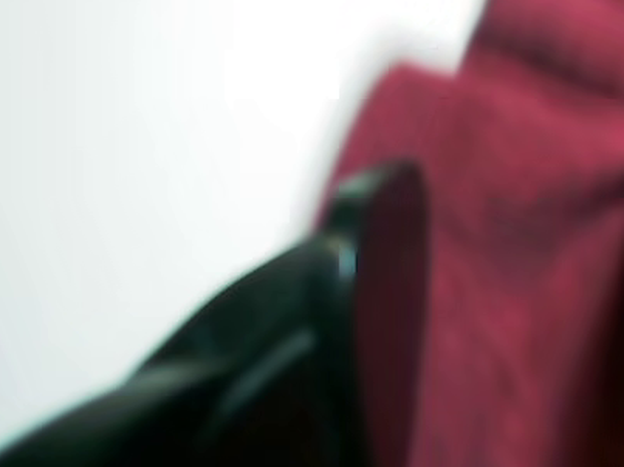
Which one is closer to the lens, the spot at pixel column 168, row 424 or the spot at pixel column 534, row 183, in this image?
spot at pixel column 168, row 424
What distance is the spot at pixel column 496, row 197 from the camera at? Report lengths in m. Leave out the unit.
0.129
How far from the camera would you say the spot at pixel column 44, row 42 is? Report lengths in m. Leave out the unit.
0.166
Tell me the distance from the camera to the spot at pixel column 312, row 156. Report lengths in m. Leave out the unit.
0.146
Say whether the spot at pixel column 217, row 133 is located less than 0.1 m from the camera that shot this.
no
